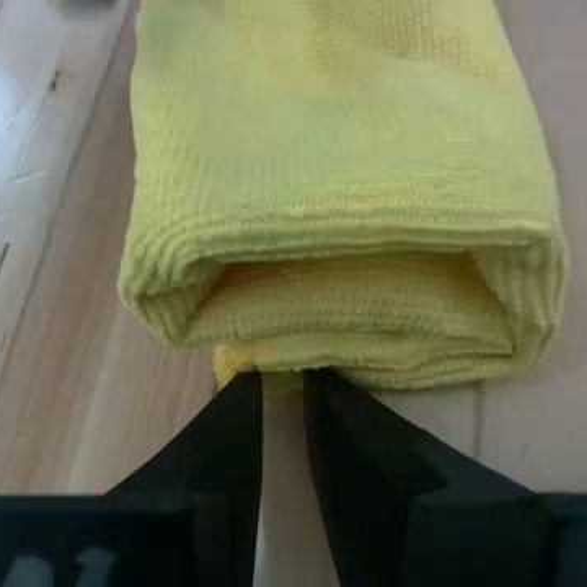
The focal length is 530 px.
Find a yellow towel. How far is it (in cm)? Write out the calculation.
Pixel: (346, 242)
Opposite edges: (136, 194), (555, 194)
Apparent size = 555 − 136 = 419 px
True size ≈ 6.2 cm
Depth = focal length × true size ÷ apparent size = 530 × 6.2 ÷ 419 = 7.8 cm
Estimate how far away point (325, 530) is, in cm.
9.8
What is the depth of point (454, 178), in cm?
7.5
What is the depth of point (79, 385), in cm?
13.6
